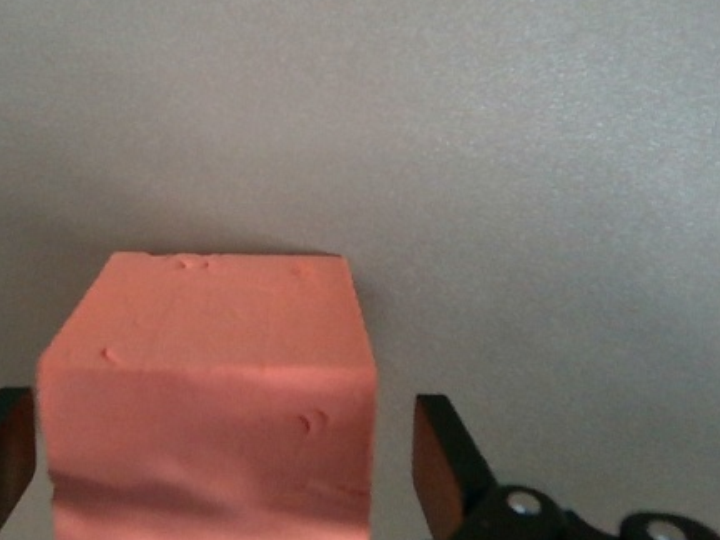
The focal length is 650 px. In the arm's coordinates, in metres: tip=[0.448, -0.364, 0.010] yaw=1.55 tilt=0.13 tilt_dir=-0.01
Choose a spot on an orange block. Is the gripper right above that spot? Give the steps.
Orange block: at (205, 382)
Where the gripper would land: (224, 426)
Error right in the picture ≈ 0.000 m
Error up in the picture ≈ 0.036 m
Picture right, in the arm's axes = (cos(yaw), sin(yaw)) = (cos(1.55), sin(1.55)) = (0.021, 1.000)
Picture up, in the arm's axes = (-sin(yaw), cos(yaw)) = (-1.000, 0.021)
Move = error right × picture right + error up × picture up = 0.000 × (0.021, 1.000) + 0.036 × (-1.000, 0.021) = (-0.036, 0.001) m
Target = tip + move = (0.448, -0.364) + (-0.036, 0.001) = (0.412, -0.363) m
Length of the move = √((-0.036)² + 0.001²) = 0.036 m
Lined up (within 0.02 m)? 0.036 ≥ 0.02, so no
